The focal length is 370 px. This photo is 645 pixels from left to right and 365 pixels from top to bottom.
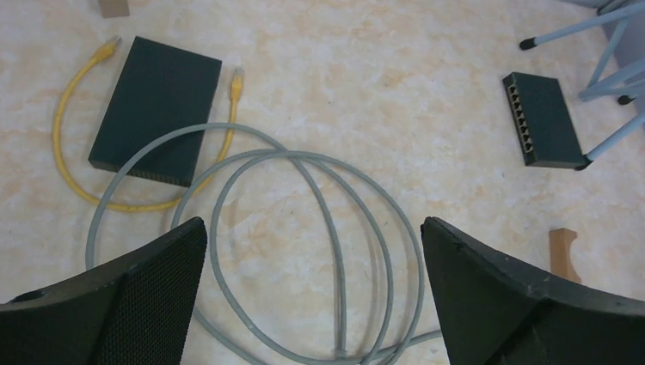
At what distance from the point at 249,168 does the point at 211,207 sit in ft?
0.21

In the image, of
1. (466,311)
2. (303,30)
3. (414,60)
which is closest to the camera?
(466,311)

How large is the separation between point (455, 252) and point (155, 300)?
0.289ft

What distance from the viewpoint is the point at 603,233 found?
23.20 inches

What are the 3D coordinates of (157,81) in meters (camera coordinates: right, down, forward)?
(-0.183, -0.113, 0.406)

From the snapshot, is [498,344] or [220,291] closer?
[498,344]

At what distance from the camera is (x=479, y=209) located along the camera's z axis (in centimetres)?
52.6

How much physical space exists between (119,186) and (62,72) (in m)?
0.15

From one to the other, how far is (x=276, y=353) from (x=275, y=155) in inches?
8.54

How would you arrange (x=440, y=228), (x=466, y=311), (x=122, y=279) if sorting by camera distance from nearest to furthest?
(x=122, y=279) → (x=466, y=311) → (x=440, y=228)

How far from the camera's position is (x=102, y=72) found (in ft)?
1.36

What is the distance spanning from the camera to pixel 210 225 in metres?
0.40

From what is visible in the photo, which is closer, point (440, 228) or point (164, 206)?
point (440, 228)

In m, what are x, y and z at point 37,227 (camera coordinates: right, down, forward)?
(-0.273, 0.043, 0.347)

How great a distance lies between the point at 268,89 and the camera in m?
0.48

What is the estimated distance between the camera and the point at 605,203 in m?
0.61

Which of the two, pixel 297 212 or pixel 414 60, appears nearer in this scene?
pixel 297 212

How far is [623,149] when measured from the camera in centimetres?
67.6

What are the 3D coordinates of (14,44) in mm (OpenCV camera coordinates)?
(-338, -152, 393)

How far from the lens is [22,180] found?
35.5cm

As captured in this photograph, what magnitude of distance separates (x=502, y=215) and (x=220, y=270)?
15.68 inches

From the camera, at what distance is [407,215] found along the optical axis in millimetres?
485

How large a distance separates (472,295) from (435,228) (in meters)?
0.03
